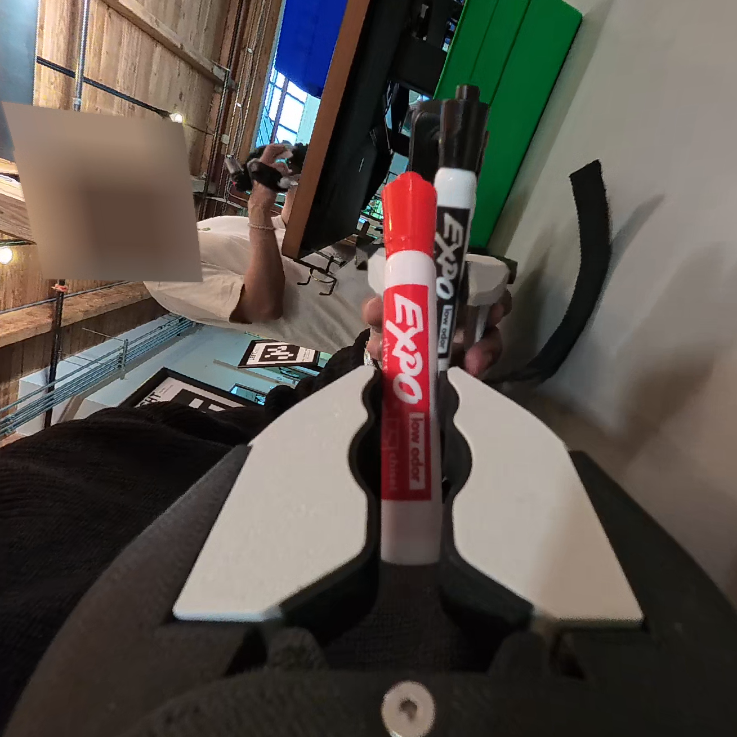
> Point (318, 661) vs point (170, 491): is the first one nearer the camera?
yep
> Which one is more in the foreground, point (561, 4) or point (547, 577)?
point (547, 577)
> What's the camera depth reading for point (436, 141)?
approximately 29.3 cm
> What depth would a depth sensor at the camera report for point (383, 448)?
approximately 13.2 cm
